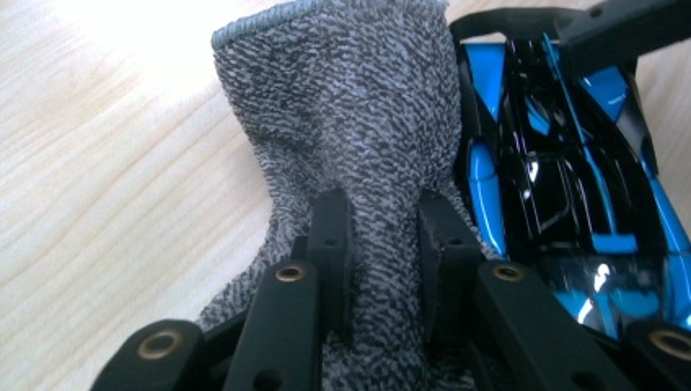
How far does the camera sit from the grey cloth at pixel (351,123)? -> around 8.2 centimetres
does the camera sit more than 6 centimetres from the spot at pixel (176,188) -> yes
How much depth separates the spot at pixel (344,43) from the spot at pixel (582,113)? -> around 3.2 centimetres
